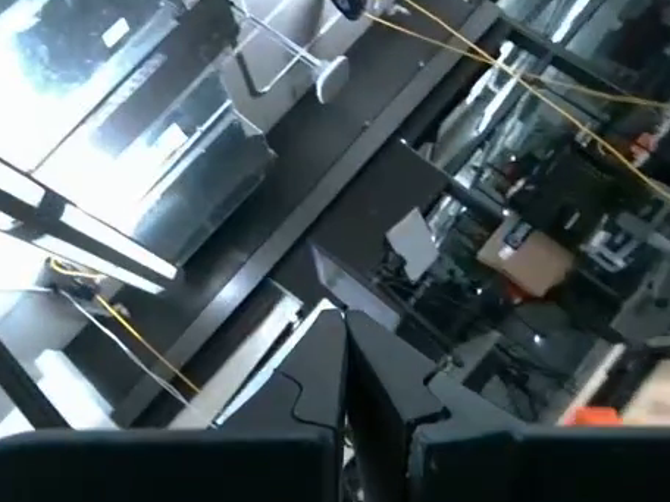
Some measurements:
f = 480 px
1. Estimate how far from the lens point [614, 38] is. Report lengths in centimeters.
Looks like 411.7 cm.
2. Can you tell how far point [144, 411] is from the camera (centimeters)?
About 361.2 cm.
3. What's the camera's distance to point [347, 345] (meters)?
0.087 m from the camera.
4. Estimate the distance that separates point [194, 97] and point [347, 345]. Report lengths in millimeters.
That's roughly 3376 mm.
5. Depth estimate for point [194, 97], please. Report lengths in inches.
Maybe 124.0 in.
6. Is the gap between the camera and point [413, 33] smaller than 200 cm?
No
